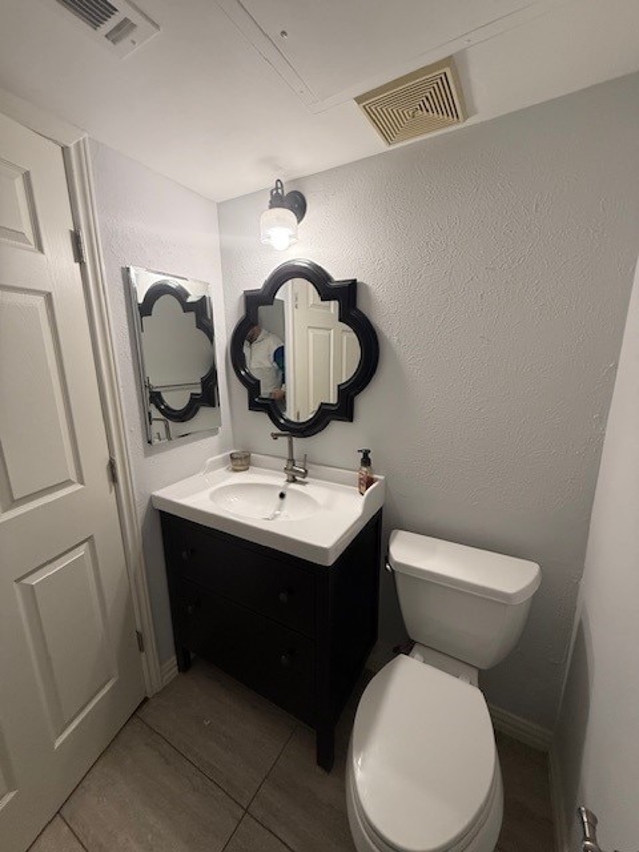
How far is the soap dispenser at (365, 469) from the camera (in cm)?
132.8
